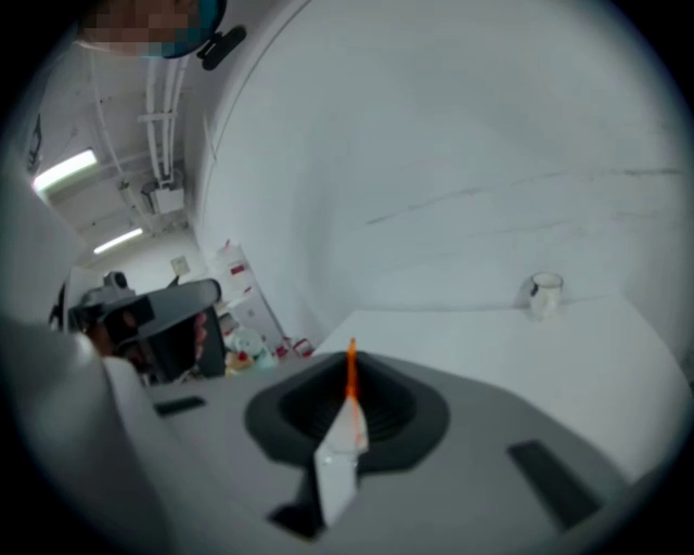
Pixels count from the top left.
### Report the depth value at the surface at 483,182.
0.275 metres

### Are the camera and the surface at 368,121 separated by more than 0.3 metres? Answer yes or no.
yes

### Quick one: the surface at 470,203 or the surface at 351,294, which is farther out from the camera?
the surface at 351,294

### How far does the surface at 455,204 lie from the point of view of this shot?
0.331 metres

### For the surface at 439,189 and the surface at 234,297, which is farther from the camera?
the surface at 234,297

